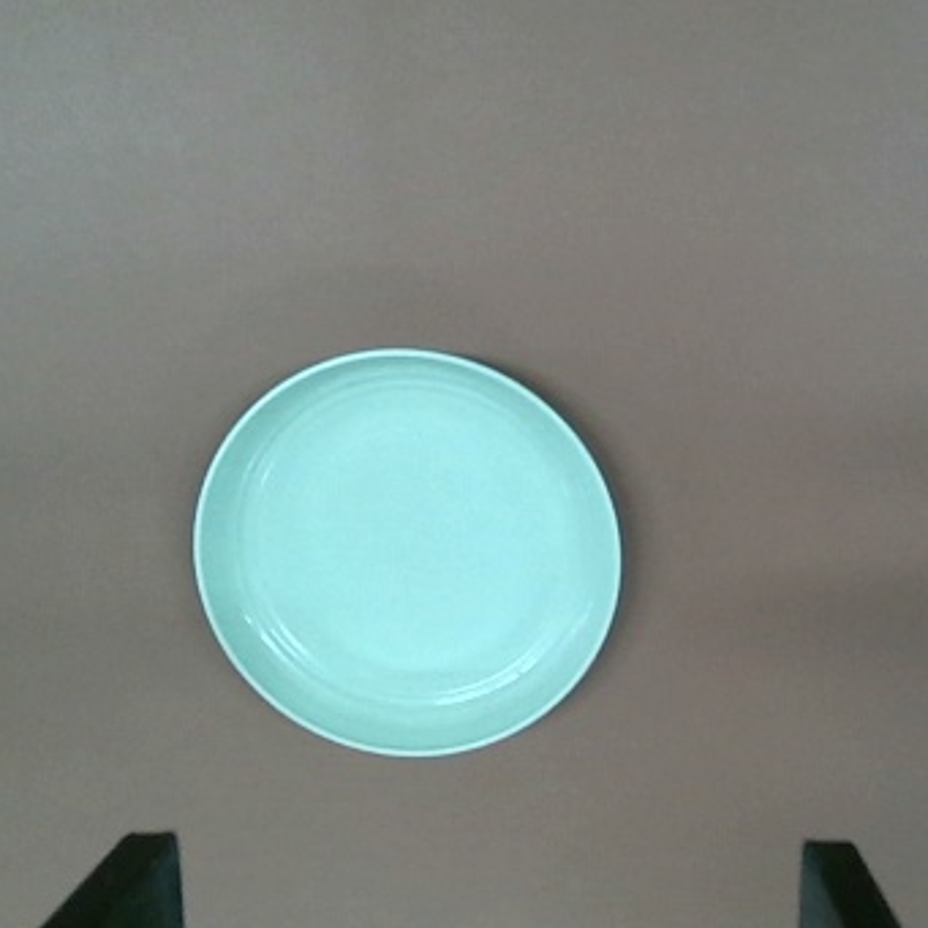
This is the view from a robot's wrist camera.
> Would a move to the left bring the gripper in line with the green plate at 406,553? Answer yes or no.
yes
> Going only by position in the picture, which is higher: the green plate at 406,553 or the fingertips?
the green plate at 406,553
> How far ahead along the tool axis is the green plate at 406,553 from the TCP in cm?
35
